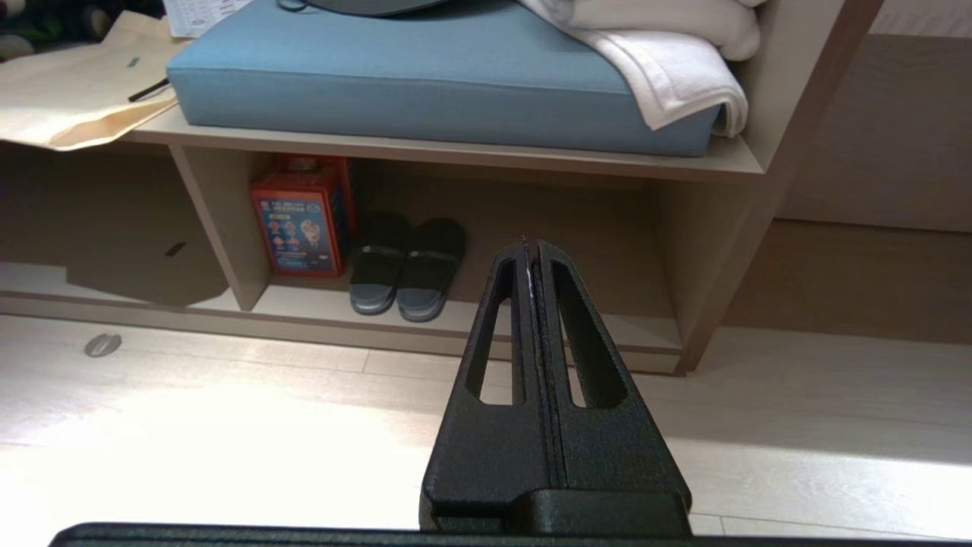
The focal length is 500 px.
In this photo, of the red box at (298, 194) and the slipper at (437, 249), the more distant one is the slipper.
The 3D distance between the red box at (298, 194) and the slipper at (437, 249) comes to 10.9 inches.
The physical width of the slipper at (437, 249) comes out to 3.7 inches.
